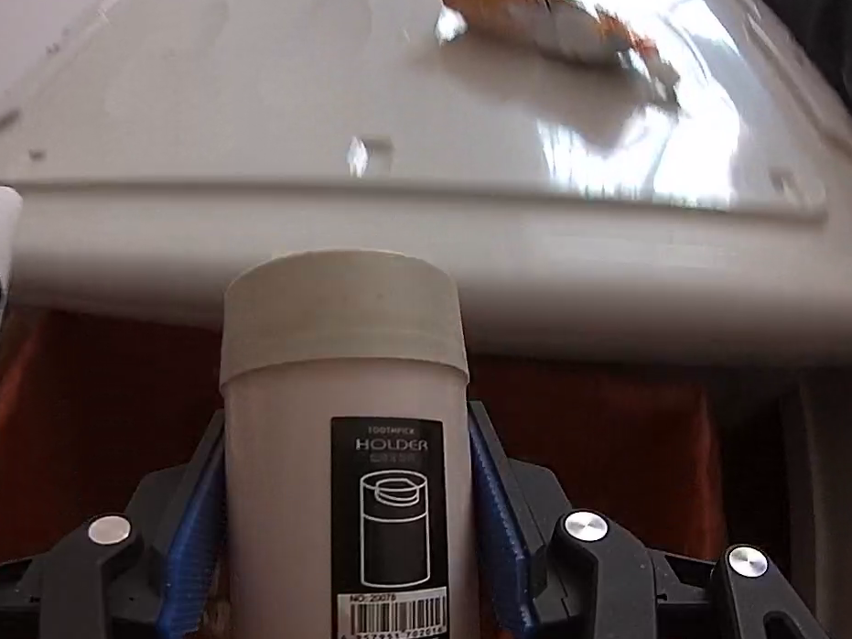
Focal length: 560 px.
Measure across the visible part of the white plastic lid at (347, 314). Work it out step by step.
Real size ≈ 4.3 cm
Edges: (224, 318), (459, 311)
Size in the image = √((459 − 224)² + (318 − 311)²) = 235 px
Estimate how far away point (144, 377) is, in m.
0.325
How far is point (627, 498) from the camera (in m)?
0.256
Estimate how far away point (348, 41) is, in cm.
36.1
